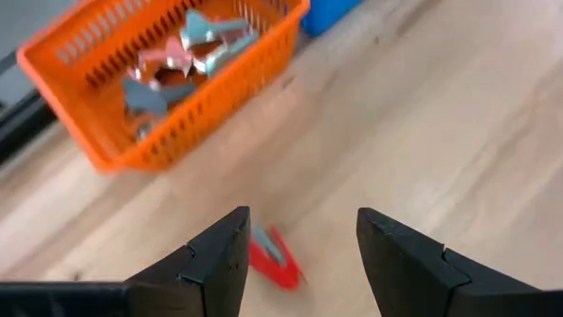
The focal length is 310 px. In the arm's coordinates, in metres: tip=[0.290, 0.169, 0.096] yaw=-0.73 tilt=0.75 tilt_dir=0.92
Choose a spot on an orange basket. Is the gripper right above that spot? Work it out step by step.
Orange basket: pixel (76, 60)
Where the gripper would land: (304, 260)
Gap right in the image ≈ -0.154 m
Gap up in the image ≈ 0.130 m
Image right, in the arm's axes = (cos(yaw), sin(yaw)) = (cos(-0.73), sin(-0.73)) = (0.745, -0.667)
Image up, in the arm's axes = (-sin(yaw), cos(yaw)) = (0.667, 0.745)
Move = gap right × image right + gap up × image up = -0.154 × (0.745, -0.667) + 0.130 × (0.667, 0.745) = (-0.028, 0.200) m
New position = tip + move = (0.290, 0.169) + (-0.028, 0.200) = (0.262, 0.369) m
Distance to move = √((-0.028)² + 0.200²) = 0.202 m
Lined up (within 0.02 m)? 0.202 ≥ 0.02, so no
